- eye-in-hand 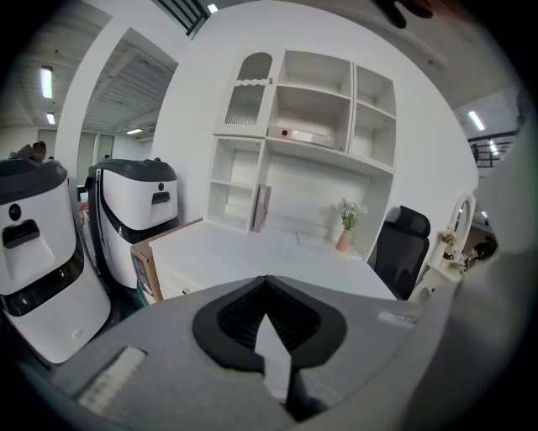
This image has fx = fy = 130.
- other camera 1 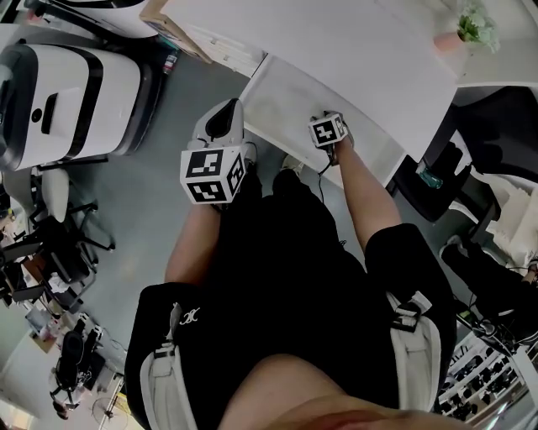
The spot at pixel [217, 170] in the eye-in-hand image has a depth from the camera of 715 mm.
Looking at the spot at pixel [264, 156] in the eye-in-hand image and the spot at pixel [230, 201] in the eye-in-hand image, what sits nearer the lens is the spot at pixel [264, 156] in the eye-in-hand image.
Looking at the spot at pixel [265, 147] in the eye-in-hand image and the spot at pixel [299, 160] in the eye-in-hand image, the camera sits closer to the spot at pixel [265, 147] in the eye-in-hand image.
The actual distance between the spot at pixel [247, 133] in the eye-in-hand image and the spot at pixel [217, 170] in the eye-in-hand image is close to 283 mm.
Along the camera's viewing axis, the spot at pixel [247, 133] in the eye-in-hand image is 576 mm out.
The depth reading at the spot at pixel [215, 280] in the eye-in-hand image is 342 mm.
